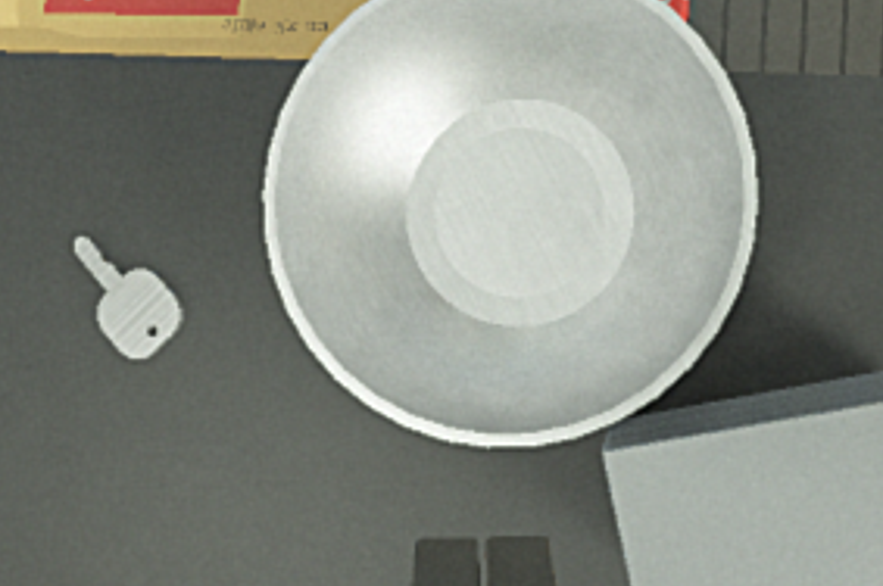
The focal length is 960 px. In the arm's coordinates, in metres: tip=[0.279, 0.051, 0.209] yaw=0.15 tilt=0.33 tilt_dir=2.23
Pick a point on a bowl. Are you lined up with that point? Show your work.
Bowl: at (510, 201)
Where the gripper would land: (559, 439)
Error right in the image: about -0.012 m
Error up in the image: about 0.073 m
Image right, in the arm's axes = (cos(yaw), sin(yaw)) = (cos(0.15), sin(0.15)) = (0.989, 0.149)
Image up, in the arm's axes = (-sin(yaw), cos(yaw)) = (-0.149, 0.989)
Move = error right * image right + error up * image up = -0.012 * (0.989, 0.149) + 0.073 * (-0.149, 0.989) = (-0.023, 0.070) m
Target = tip + move = (0.279, 0.051) + (-0.023, 0.070) = (0.256, 0.121) m
Distance to move = sqrt((-0.023)^2 + 0.070^2) = 0.074 m
Lined up (within 0.02 m)? 0.074 >= 0.02, so no
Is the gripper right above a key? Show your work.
Key: at (132, 303)
Where the gripper would land: (559, 439)
Error right in the image: about -0.137 m
Error up in the image: about 0.045 m
Image right, in the arm's axes = (cos(yaw), sin(yaw)) = (cos(0.15), sin(0.15)) = (0.989, 0.149)
Image up, in the arm's axes = (-sin(yaw), cos(yaw)) = (-0.149, 0.989)
Move = error right * image right + error up * image up = -0.137 * (0.989, 0.149) + 0.045 * (-0.149, 0.989) = (-0.142, 0.024) m
Target = tip + move = (0.279, 0.051) + (-0.142, 0.024) = (0.137, 0.075) m
Distance to move = sqrt((-0.142)^2 + 0.024^2) = 0.144 m
Lined up (within 0.02 m)? 0.144 >= 0.02, so no
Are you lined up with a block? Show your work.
Block: at (800, 500)
Where the gripper would land: (559, 439)
Error right in the image: about 0.058 m
Error up in the image: about -0.006 m
Image right, in the arm's axes = (cos(yaw), sin(yaw)) = (cos(0.15), sin(0.15)) = (0.989, 0.149)
Image up, in the arm's axes = (-sin(yaw), cos(yaw)) = (-0.149, 0.989)
Move = error right * image right + error up * image up = 0.058 * (0.989, 0.149) + (-0.006) * (-0.149, 0.989) = (0.058, 0.003) m
Target = tip + move = (0.279, 0.051) + (0.058, 0.003) = (0.337, 0.054) m
Distance to move = sqrt(0.058^2 + 0.003^2) = 0.058 m
Lined up (within 0.02 m)? 0.058 >= 0.02, so no
